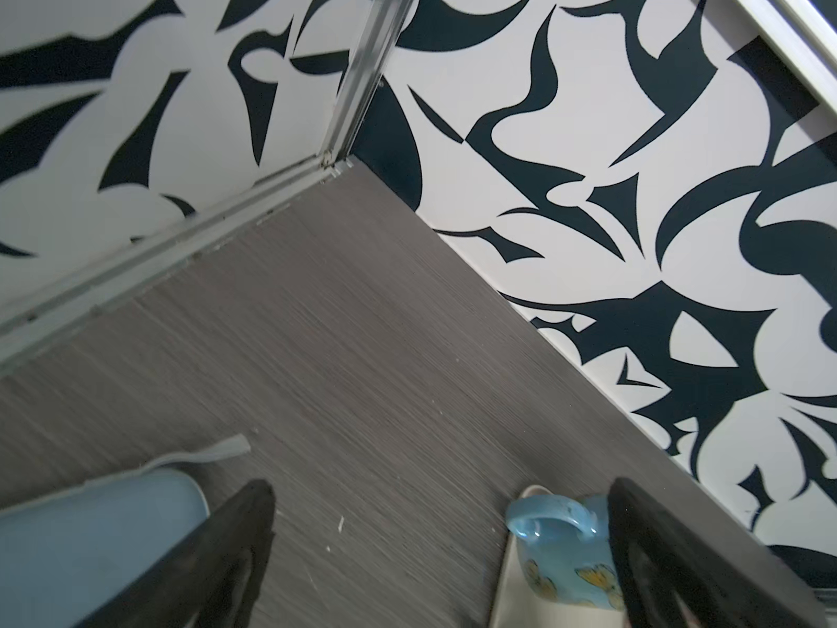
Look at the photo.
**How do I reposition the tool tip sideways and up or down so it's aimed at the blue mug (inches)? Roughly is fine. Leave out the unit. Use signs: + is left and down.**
(-5, 9)

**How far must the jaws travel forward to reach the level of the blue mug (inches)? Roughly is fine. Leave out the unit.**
6

